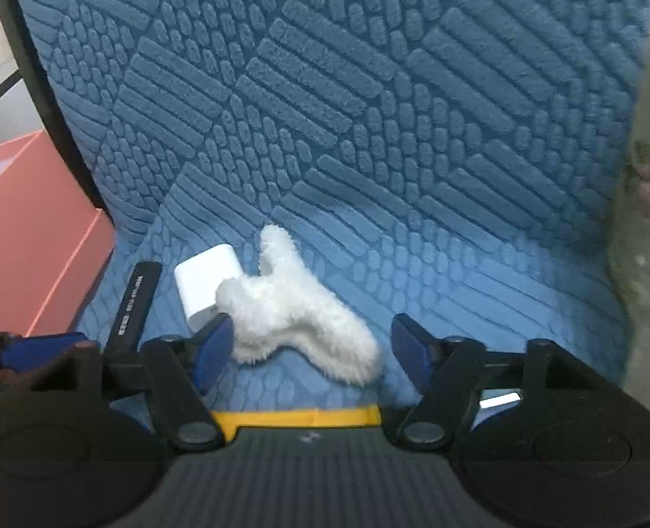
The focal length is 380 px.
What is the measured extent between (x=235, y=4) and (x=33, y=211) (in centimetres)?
19.4

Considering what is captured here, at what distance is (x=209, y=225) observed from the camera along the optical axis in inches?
10.37

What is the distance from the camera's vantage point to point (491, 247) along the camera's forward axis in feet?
0.70

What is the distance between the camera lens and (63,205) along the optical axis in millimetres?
237

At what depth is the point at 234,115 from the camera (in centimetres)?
21.2

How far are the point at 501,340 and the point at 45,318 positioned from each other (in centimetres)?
29.6

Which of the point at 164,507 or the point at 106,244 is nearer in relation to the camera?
the point at 164,507

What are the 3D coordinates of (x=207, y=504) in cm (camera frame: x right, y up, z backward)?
(-1.5, -3.3, -4.3)

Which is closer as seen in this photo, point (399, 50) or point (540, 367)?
point (540, 367)

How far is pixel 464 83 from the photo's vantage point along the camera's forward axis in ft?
0.56

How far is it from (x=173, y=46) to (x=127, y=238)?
6.44 inches

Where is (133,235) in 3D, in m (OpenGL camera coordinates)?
(-0.155, 0.021, -0.283)

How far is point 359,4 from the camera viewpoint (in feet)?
0.50

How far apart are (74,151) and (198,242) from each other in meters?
0.12

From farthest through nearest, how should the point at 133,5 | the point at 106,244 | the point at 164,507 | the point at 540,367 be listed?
the point at 106,244 > the point at 133,5 > the point at 540,367 > the point at 164,507

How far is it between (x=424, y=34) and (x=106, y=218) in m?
0.27

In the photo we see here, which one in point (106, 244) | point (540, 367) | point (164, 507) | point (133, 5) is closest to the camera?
point (164, 507)

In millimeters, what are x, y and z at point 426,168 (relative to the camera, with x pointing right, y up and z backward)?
(59, 55, -212)

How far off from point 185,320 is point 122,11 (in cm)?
19.5

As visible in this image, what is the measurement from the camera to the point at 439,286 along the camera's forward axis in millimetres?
206

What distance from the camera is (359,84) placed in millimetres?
184

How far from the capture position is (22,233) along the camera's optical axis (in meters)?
0.20

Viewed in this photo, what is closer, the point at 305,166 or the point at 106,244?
the point at 305,166
